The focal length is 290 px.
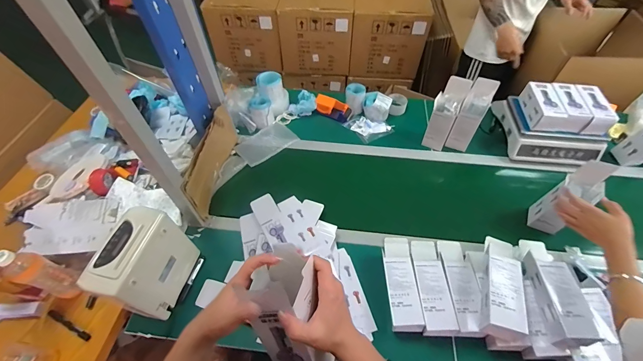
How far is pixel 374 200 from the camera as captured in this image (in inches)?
33.84

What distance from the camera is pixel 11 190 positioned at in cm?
103.6

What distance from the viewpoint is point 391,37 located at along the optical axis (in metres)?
1.503

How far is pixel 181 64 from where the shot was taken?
2.601 feet

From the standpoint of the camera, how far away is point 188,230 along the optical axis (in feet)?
2.975

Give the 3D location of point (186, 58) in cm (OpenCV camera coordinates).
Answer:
(-36.7, -33.2, 79.5)

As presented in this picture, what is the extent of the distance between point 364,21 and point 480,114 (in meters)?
0.831

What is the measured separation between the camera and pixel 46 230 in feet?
2.587

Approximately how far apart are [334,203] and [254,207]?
249 mm

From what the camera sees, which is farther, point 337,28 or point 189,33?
point 337,28

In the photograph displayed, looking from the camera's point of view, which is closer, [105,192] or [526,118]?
[105,192]

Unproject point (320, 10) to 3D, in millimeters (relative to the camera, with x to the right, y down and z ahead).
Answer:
(-6, -849, 1456)

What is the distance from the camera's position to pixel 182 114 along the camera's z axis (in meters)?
1.099

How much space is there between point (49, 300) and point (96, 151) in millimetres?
471

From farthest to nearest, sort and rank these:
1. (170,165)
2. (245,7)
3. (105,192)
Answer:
(245,7) → (105,192) → (170,165)

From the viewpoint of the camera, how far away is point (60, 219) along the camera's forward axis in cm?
79.7

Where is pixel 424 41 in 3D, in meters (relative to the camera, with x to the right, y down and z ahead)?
(0.533, -0.718, 1.511)

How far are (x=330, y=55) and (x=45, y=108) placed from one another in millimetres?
1768

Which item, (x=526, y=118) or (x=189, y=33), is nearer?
(x=189, y=33)

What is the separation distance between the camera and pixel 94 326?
72.7cm

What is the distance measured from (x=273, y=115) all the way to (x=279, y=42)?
0.666 meters

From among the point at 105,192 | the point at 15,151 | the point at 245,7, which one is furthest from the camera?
the point at 15,151

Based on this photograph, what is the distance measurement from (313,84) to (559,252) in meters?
1.451
